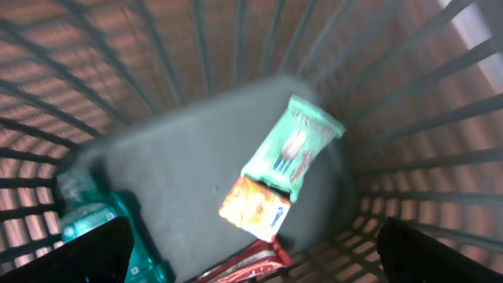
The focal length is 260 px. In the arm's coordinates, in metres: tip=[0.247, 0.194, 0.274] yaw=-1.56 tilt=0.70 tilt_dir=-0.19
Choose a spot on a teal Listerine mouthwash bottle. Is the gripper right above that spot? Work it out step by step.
Teal Listerine mouthwash bottle: at (95, 205)
Going straight down, the gripper lands at: (221, 210)
Offset right in the image ≈ -0.139 m
Offset up in the image ≈ 0.005 m
Image right, in the arm's axes = (cos(yaw), sin(yaw)) = (cos(-1.56), sin(-1.56)) = (0.011, -1.000)
Image up, in the arm's axes = (-sin(yaw), cos(yaw)) = (1.000, 0.011)
Move = offset right × image right + offset up × image up = -0.139 × (0.011, -1.000) + 0.005 × (1.000, 0.011) = (0.003, 0.139) m
Goal = tip + move = (0.247, 0.194) + (0.003, 0.139) = (0.250, 0.333) m
Distance to move = √(0.003² + 0.139²) = 0.139 m
Lined up (within 0.02 m)? 0.139 ≥ 0.02, so no
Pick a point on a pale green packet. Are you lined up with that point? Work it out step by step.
Pale green packet: at (306, 128)
Going straight down, the gripper lands at: (221, 210)
Offset right in the image ≈ 0.107 m
Offset up in the image ≈ 0.106 m
Image right, in the arm's axes = (cos(yaw), sin(yaw)) = (cos(-1.56), sin(-1.56)) = (0.011, -1.000)
Image up, in the arm's axes = (-sin(yaw), cos(yaw)) = (1.000, 0.011)
Move = offset right × image right + offset up × image up = 0.107 × (0.011, -1.000) + 0.106 × (1.000, 0.011) = (0.107, -0.106) m
Goal = tip + move = (0.247, 0.194) + (0.107, -0.106) = (0.354, 0.088) m
Distance to move = √(0.107² + (-0.106)²) = 0.151 m
Lined up (within 0.02 m)? 0.151 ≥ 0.02, so no
